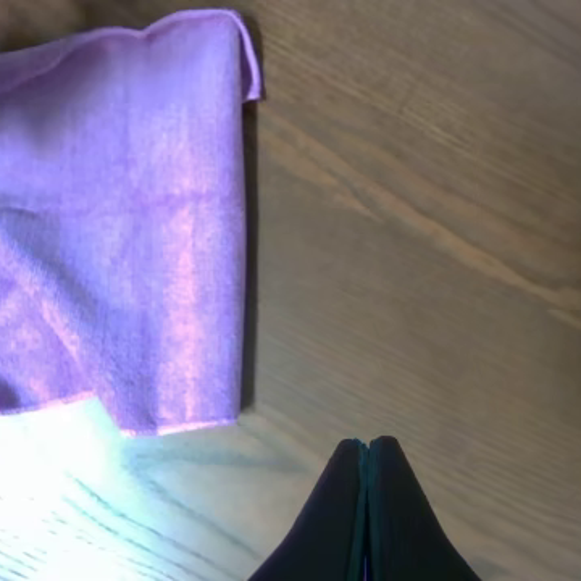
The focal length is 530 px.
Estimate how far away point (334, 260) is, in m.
0.38
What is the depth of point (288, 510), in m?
0.35
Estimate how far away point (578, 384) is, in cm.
38.5
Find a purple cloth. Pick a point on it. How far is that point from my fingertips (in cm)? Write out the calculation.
Where the fingertips would meet: pixel (363, 480), depth ≈ 9.5 cm
Purple cloth: pixel (70, 186), depth ≈ 36.0 cm
Forward = object depth − fingertip depth = 36.0 − 9.5 = 26.5 cm
Right of the fingertips ≈ -20.4 cm
Down from the fingertips ≈ -10.5 cm
Total distance = √(forward² + right² + down²) = √(26.5² + (-20.4)² + (-10.5)²) = 35.1 cm
